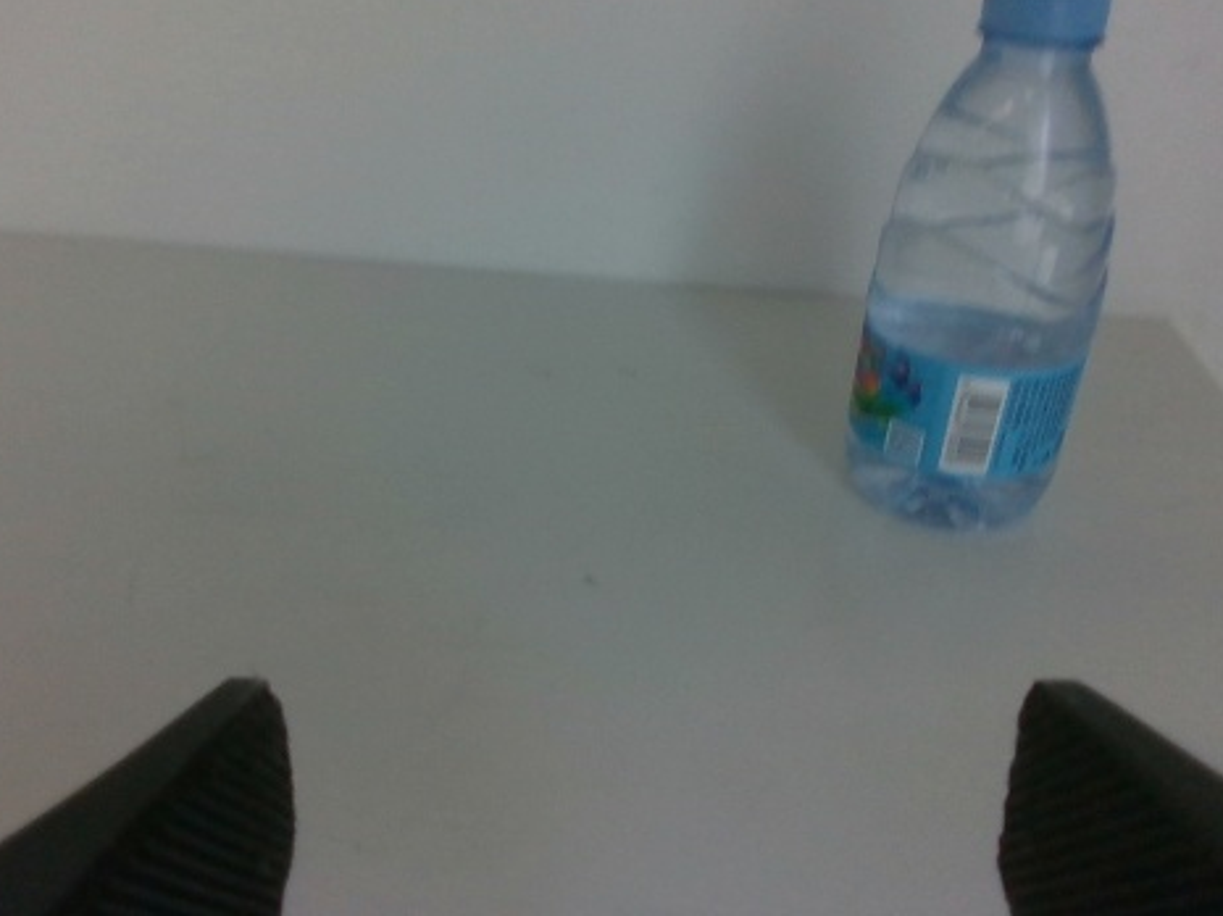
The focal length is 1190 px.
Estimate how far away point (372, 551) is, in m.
0.356
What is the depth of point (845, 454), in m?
0.398
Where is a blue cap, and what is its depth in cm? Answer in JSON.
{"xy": [1045, 6], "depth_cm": 30.1}
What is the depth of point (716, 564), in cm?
35.9
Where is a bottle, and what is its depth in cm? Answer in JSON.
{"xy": [987, 288], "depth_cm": 33.2}
